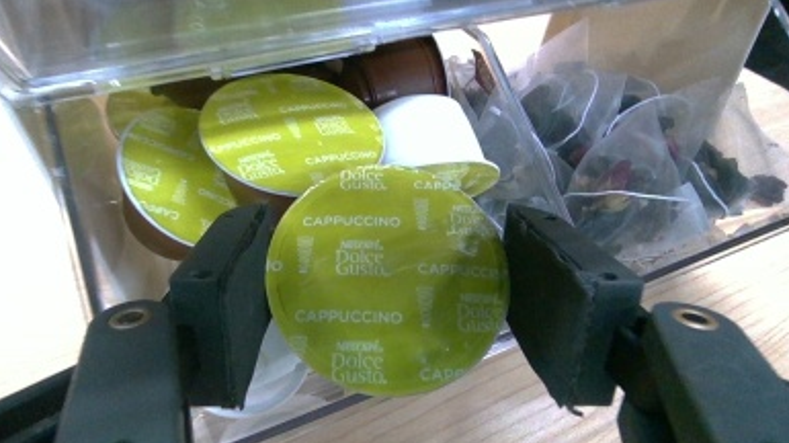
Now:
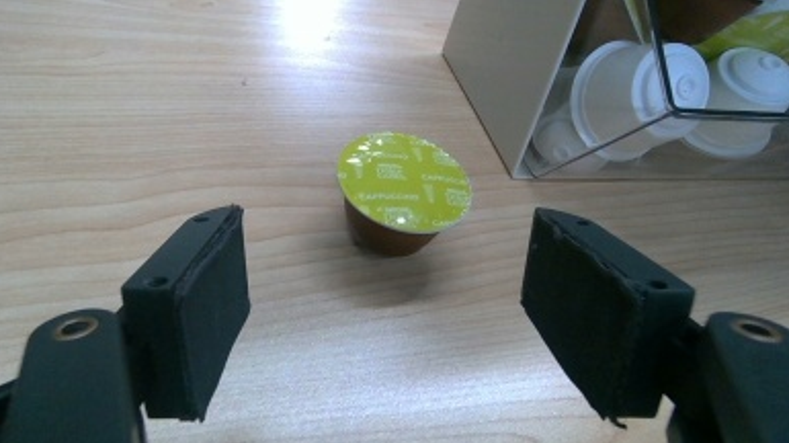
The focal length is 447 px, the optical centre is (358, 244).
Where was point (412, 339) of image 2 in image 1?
out of view
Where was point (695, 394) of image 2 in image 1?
on the gripper
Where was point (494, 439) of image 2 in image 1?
out of view
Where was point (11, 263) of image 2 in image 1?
out of view
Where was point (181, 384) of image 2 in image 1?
on the gripper
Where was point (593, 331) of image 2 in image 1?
on the gripper
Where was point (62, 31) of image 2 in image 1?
out of view
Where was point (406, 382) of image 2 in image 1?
out of view
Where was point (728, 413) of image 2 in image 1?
on the gripper
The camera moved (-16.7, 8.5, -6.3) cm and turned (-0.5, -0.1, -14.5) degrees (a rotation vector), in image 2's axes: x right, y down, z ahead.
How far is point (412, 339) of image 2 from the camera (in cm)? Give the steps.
Match in image 1: out of view, so can't triangulate
Depth by eye ≈ 16.9 cm
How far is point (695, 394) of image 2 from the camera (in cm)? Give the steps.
Match in image 1: it moves with the camera, so can't triangulate
Depth by eye ≈ 6.4 cm
